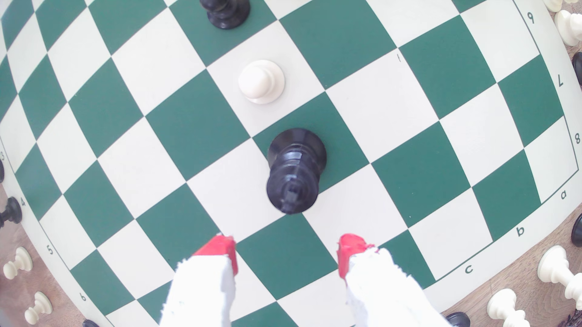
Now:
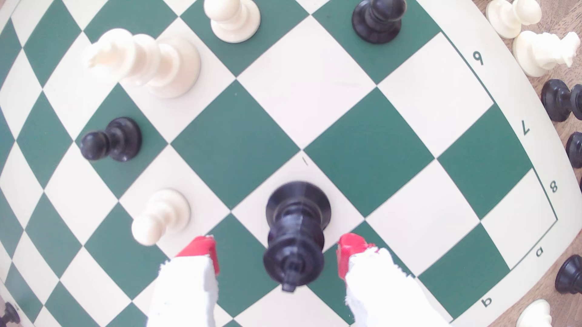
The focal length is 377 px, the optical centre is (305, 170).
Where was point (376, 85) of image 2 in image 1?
[459, 14]
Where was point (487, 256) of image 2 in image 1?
[525, 184]
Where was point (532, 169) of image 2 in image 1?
[563, 117]
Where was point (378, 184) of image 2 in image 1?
[452, 92]
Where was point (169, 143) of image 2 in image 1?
[273, 19]
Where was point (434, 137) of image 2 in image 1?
[497, 65]
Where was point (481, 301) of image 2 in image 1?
[516, 228]
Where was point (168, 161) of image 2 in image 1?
[268, 35]
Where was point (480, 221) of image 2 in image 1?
[524, 148]
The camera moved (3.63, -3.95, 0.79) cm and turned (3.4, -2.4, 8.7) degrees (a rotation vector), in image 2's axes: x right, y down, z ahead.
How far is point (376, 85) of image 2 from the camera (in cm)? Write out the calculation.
In image 1: (459, 14)
Lens distortion: too large to triangulate
Depth by eye ≈ 13.0 cm
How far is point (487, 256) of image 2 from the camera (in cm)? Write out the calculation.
In image 1: (525, 184)
Lens distortion: too large to triangulate
Depth by eye ≈ 14.4 cm
